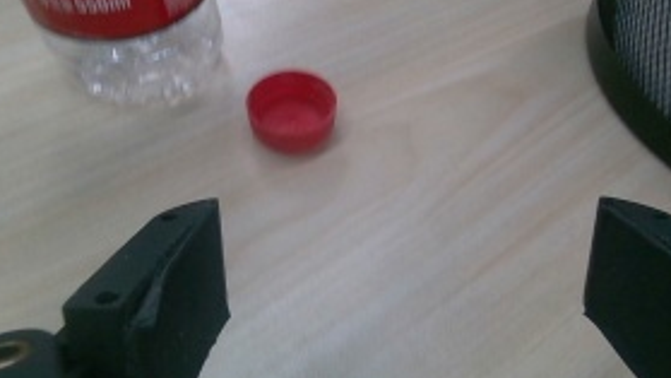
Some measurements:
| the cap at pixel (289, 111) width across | 3.2 centimeters |
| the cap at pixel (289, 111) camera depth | 20.1 centimeters |
